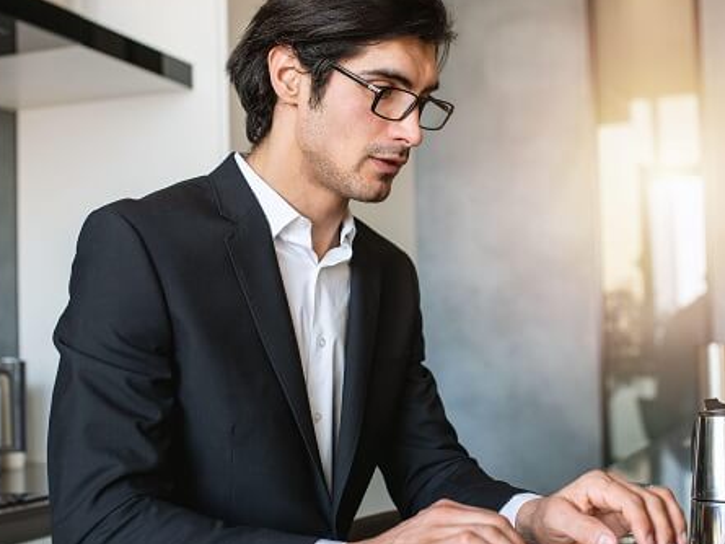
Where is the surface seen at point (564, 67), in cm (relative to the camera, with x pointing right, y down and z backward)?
(74, -75, -411)

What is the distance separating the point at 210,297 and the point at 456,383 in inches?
117

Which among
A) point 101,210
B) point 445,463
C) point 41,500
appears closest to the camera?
point 101,210

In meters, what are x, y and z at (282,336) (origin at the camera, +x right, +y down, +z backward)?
(-0.10, 0.08, -1.36)

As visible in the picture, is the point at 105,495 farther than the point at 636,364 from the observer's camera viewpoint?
No

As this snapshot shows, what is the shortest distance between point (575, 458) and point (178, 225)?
2.92 meters

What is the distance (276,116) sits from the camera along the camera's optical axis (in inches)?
61.6

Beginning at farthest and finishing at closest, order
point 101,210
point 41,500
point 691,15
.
point 691,15 → point 41,500 → point 101,210

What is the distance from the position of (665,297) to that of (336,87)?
2.67 meters

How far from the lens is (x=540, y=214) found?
4.13 metres

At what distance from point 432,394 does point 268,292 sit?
383mm

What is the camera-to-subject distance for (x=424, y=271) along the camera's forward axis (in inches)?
171

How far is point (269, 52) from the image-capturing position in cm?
156

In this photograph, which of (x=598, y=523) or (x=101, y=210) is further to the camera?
(x=101, y=210)

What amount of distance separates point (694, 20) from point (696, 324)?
1038mm

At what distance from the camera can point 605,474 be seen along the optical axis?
1174mm

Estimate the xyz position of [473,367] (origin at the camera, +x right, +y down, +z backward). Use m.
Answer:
(0.42, 0.36, -4.21)

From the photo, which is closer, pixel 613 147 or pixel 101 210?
pixel 101 210

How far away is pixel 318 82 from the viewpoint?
4.86 ft

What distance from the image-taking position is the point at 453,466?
1.58m

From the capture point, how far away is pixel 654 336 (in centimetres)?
392

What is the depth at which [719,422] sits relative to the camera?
48.4 inches

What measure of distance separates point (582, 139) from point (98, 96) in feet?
6.59
